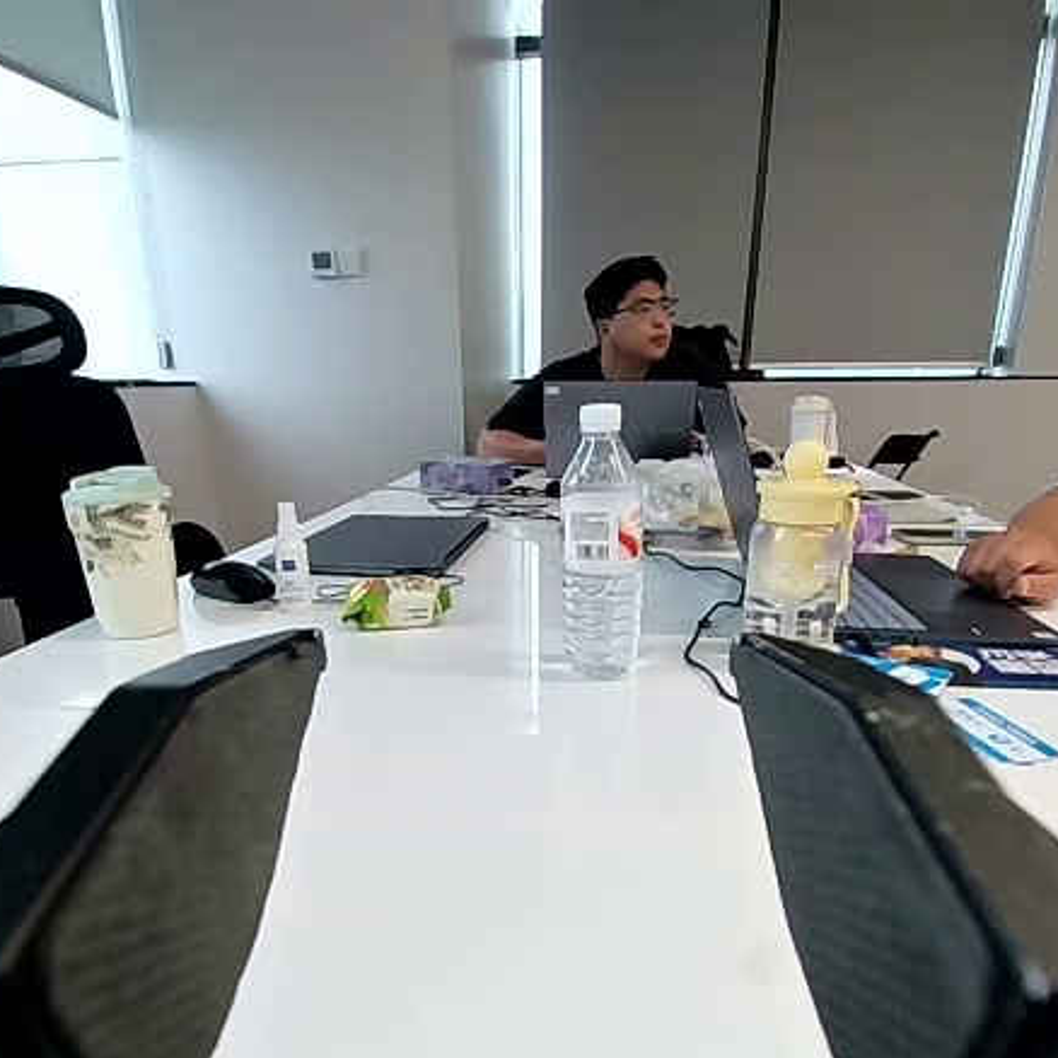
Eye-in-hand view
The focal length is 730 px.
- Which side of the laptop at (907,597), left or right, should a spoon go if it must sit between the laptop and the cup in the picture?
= left
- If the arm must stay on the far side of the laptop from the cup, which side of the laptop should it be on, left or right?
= right
